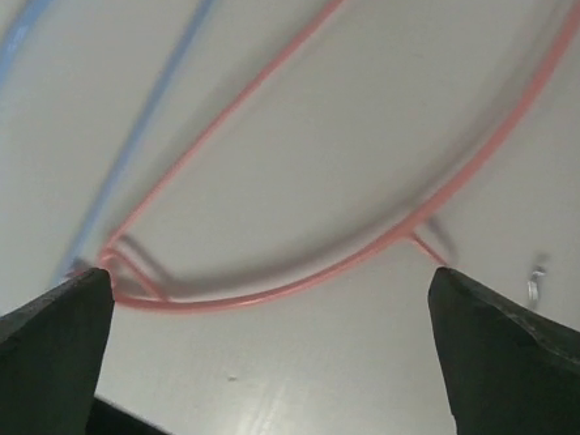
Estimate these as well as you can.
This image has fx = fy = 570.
[request] Let me know the depth of pixel (527, 370). Measure in mm.
[reply] 93
[request] Would you say pixel (48, 65) sits under 220 mm away from the camera? (Y/N)
[reply] N
[request] Would pixel (468, 400) be more than 80 mm from the camera in this shot? (Y/N)
[reply] Y
[request] What's the distance between pixel (48, 65) and pixel (350, 318), in mm?
[reply] 248
[request] Say whether pixel (480, 419) sits closer to the lens than pixel (537, 268) does. (Y/N)
[reply] Y
